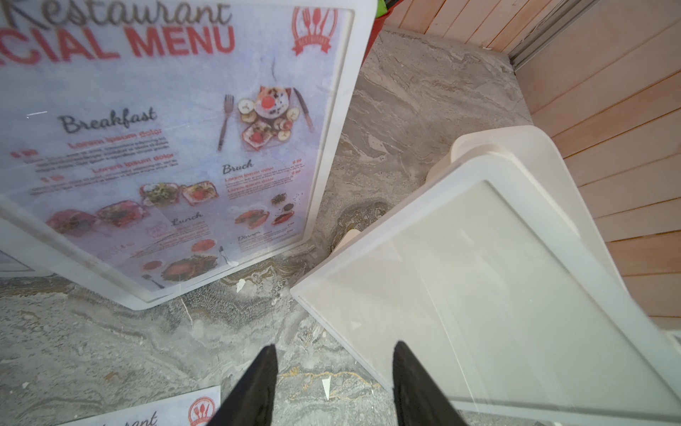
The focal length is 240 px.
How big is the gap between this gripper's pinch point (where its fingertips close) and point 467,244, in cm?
7.2

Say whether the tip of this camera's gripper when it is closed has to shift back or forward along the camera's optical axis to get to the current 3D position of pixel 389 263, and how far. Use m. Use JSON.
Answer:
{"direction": "forward", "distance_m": 0.042}

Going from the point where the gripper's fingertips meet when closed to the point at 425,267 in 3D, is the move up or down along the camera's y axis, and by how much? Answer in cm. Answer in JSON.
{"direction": "up", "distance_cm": 2.6}

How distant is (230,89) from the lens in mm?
97

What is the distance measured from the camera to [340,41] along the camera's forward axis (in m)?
0.104

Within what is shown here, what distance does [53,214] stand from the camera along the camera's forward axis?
0.101 m

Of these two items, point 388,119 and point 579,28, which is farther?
point 579,28

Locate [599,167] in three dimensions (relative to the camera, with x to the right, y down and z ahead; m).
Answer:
(0.539, -0.095, 0.484)

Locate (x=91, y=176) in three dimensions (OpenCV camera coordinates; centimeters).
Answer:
(-9.8, -1.6, 9.6)

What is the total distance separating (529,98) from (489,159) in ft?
2.233

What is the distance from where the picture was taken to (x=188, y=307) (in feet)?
0.726

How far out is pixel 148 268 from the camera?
6.48 inches

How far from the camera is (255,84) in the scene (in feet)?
0.330

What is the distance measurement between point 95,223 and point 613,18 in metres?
0.796

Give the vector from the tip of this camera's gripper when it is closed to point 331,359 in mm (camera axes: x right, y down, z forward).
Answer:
(-4, 88, 156)

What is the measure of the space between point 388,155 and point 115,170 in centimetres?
31.0

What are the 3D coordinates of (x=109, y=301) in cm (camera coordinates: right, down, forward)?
(-19.2, 6.7, 20.3)

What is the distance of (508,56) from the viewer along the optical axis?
584 mm

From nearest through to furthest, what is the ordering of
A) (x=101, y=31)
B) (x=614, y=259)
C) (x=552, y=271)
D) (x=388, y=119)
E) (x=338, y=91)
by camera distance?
(x=101, y=31) < (x=552, y=271) < (x=338, y=91) < (x=388, y=119) < (x=614, y=259)

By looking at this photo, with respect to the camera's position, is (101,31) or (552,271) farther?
(552,271)

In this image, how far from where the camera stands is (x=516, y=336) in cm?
12.3

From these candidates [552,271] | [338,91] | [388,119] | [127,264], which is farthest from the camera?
[388,119]

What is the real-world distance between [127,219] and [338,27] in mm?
133

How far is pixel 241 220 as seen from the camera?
173 mm

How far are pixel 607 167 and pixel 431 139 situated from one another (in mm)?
396

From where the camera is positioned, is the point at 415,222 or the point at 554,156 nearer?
the point at 415,222

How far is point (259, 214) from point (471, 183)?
5.52 inches
